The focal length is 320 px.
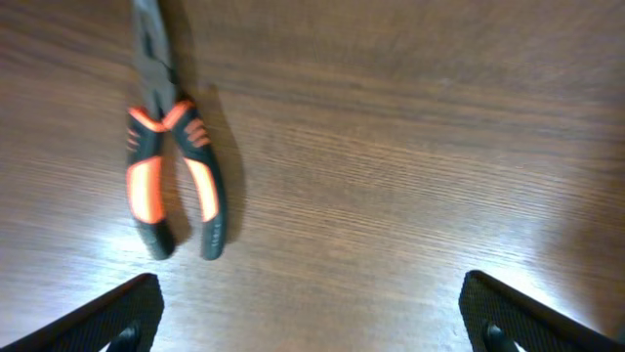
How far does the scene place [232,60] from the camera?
169 mm

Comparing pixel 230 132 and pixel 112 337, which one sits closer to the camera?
pixel 112 337

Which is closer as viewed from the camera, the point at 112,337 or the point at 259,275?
the point at 112,337

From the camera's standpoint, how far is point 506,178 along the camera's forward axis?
0.575 ft

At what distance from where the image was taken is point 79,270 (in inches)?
8.38

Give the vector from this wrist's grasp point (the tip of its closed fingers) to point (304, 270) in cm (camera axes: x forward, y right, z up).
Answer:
(10.5, -0.5, -2.5)

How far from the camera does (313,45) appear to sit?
0.538 feet

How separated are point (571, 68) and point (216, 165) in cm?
19.1

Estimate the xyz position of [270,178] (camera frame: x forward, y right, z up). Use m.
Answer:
(0.185, -0.025, -0.001)

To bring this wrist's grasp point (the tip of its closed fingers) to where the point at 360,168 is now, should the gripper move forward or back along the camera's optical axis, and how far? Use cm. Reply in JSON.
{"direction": "forward", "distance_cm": 8.5}

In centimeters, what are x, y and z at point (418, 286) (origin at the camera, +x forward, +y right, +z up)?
(19.7, 6.6, -6.9)

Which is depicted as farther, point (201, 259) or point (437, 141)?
point (201, 259)

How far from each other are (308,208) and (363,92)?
73 millimetres

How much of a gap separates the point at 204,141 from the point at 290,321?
13.0cm

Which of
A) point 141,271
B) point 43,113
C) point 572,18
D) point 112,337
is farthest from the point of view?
point 141,271

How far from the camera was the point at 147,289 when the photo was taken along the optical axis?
0.288ft

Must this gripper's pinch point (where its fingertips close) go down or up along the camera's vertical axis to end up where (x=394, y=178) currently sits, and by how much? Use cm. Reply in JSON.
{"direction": "up", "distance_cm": 3.3}

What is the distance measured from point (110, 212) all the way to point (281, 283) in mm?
117

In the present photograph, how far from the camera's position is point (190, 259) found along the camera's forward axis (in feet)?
0.67

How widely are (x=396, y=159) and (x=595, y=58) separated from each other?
0.11m

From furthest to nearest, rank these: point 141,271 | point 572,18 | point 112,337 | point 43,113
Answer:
point 141,271
point 43,113
point 572,18
point 112,337

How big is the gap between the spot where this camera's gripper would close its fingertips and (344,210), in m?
0.10

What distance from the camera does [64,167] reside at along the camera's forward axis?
0.19 metres

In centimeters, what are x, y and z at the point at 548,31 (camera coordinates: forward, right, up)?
(15.5, 11.6, 7.1)

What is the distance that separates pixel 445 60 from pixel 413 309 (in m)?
0.15

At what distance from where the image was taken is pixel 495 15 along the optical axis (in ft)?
0.51

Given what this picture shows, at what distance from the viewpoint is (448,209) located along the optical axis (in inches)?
7.19
